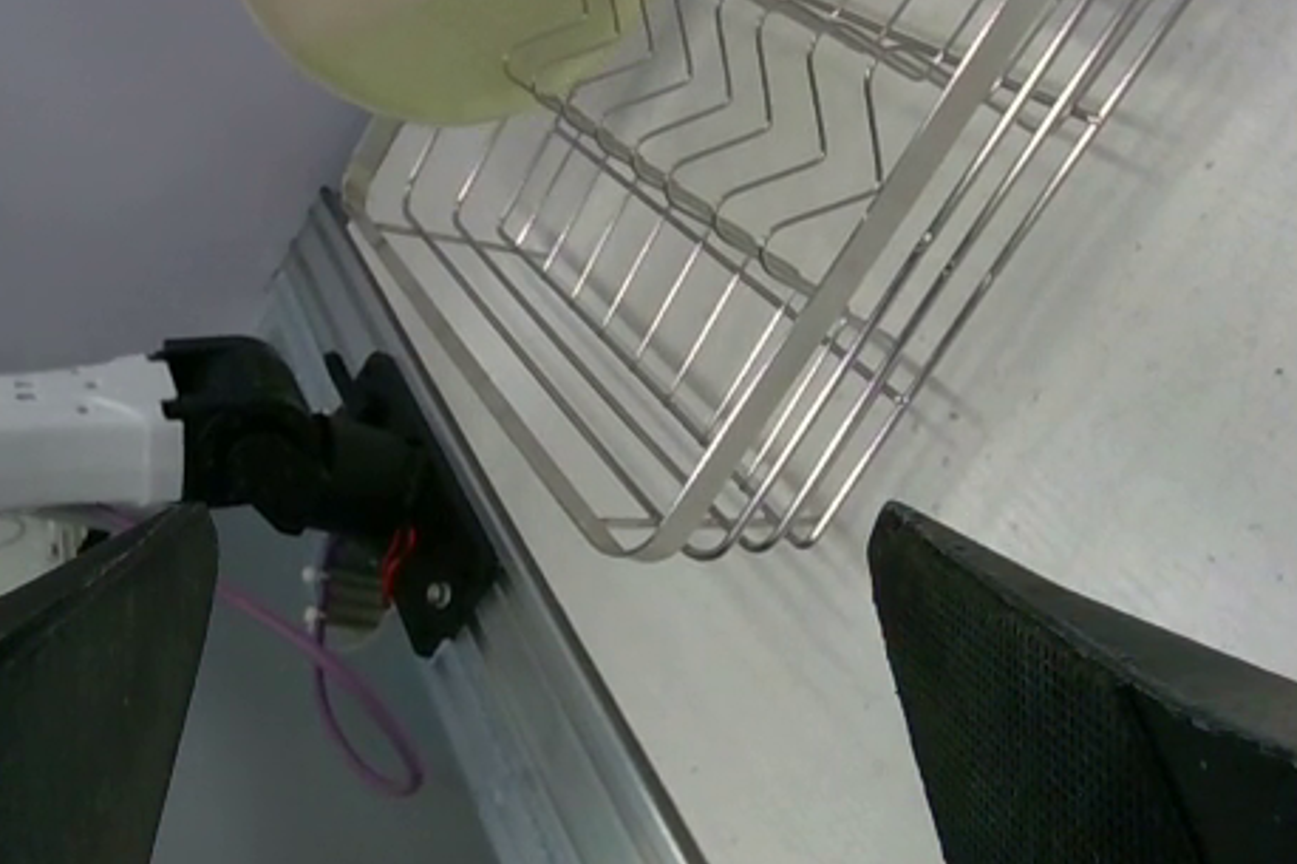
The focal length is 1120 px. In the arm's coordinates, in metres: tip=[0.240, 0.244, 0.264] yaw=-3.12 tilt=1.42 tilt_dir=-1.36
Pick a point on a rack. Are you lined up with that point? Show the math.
Rack: at (698, 273)
Spot straight below the gripper: (1262, 679)
Error right in the picture ≈ -0.180 m
Error up in the picture ≈ 0.197 m
Picture right, in the arm's axes = (cos(yaw), sin(yaw)) = (cos(-3.12), sin(-3.12)) = (-1.000, -0.022)
Picture up, in the arm's axes = (-sin(yaw), cos(yaw)) = (0.022, -1.000)
Move = error right * picture right + error up * picture up = -0.180 * (-1.000, -0.022) + 0.197 * (0.022, -1.000) = (0.184, -0.193) m
Goal = tip + move = (0.240, 0.244) + (0.184, -0.193) = (0.424, 0.051) m
Distance to move = sqrt(0.184^2 + (-0.193)^2) = 0.267 m
Lined up (within 0.02 m)? 0.267 >= 0.02, so no
